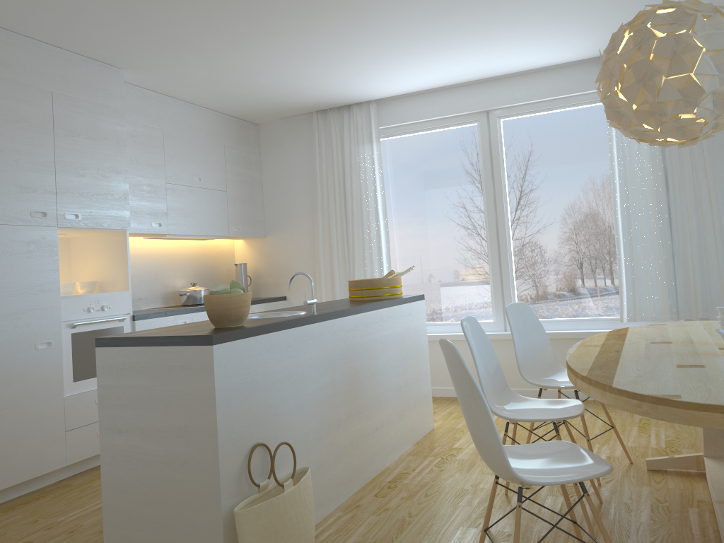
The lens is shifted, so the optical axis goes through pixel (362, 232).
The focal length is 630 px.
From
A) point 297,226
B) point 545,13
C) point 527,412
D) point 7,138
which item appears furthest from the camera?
point 297,226

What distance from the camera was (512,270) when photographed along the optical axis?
5341 millimetres

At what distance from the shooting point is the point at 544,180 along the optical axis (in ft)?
17.3

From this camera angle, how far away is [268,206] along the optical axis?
631 centimetres

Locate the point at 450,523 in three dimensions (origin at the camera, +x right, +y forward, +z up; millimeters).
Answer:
(395, 2789, -1299)

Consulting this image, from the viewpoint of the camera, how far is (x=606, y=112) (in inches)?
109

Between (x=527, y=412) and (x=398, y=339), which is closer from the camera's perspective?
(x=527, y=412)

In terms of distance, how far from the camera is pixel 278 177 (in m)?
6.26

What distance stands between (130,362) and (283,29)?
2.36 meters

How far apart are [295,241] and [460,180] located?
68.3 inches

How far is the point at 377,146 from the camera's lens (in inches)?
228

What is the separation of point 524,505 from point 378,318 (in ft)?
4.23

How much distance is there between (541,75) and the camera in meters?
5.21

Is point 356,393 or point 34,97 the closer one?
point 356,393

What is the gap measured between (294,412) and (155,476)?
25.1 inches

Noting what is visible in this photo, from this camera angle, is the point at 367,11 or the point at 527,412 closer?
the point at 527,412

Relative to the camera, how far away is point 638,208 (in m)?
4.79

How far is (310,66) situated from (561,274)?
2.64 meters

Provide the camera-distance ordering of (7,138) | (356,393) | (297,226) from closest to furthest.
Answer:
(356,393) → (7,138) → (297,226)

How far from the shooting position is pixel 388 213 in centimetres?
586

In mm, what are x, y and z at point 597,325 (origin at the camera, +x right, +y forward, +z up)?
(1895, 5028, -752)

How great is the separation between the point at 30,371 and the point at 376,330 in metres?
2.01

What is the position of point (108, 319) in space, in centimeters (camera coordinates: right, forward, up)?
(-168, 415, -58)
